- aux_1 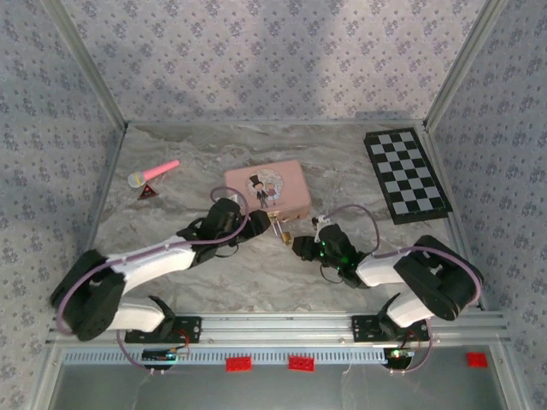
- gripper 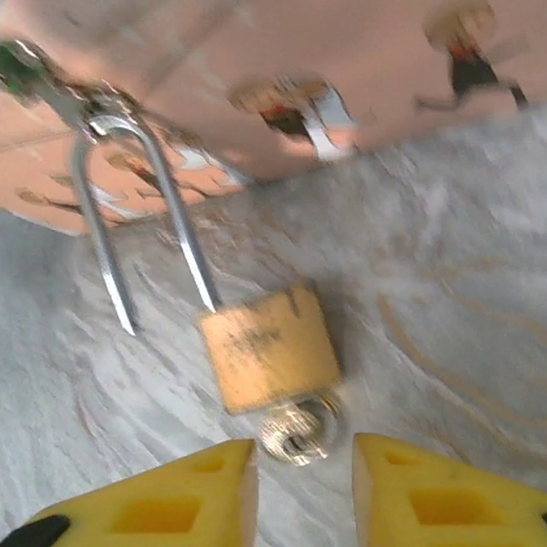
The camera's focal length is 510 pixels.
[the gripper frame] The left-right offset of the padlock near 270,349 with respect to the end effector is 8 mm to the left.
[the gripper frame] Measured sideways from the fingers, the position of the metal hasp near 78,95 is 52 mm to the left.
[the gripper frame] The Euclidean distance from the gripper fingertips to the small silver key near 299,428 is 35 mm.
